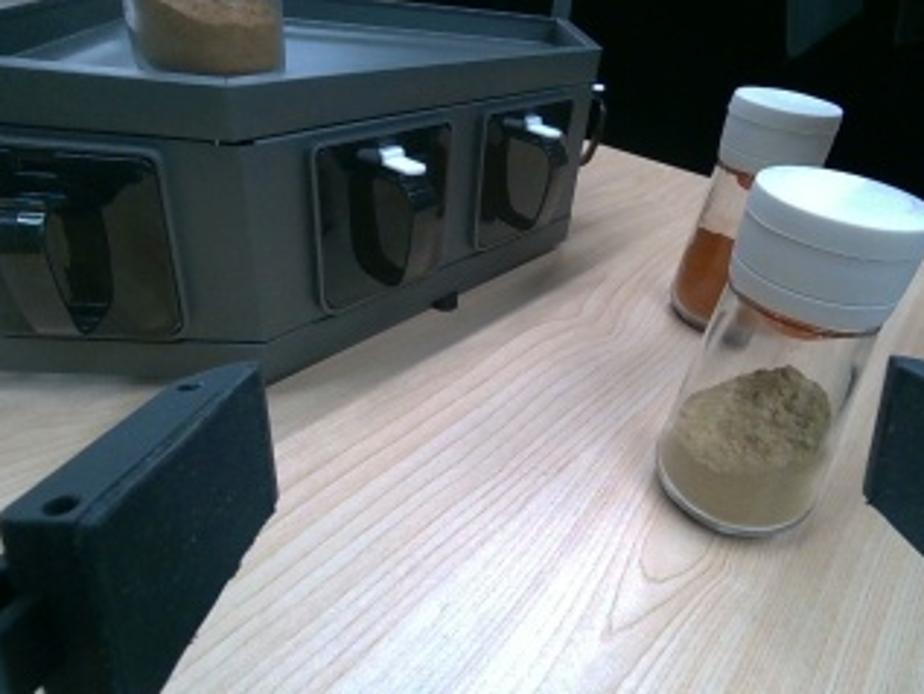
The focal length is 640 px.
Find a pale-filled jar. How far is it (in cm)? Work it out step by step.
Pixel: (199, 33)
Edges: (129, 34), (281, 34)
Apparent size = 281 − 129 = 152 px
True size ≈ 6.0 cm
Depth = focal length × true size / apparent size = 640 × 6.0 / 152 = 25.3 cm
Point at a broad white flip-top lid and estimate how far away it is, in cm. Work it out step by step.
Pixel: (782, 123)
Edges: (724, 129), (838, 129)
Apparent size = 838 − 724 = 114 px
True size ≈ 6.1 cm
Depth = focal length × true size / apparent size = 640 × 6.1 / 114 = 34.2 cm
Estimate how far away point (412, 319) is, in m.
0.39
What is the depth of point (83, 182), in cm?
25.2
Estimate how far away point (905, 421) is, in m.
0.09
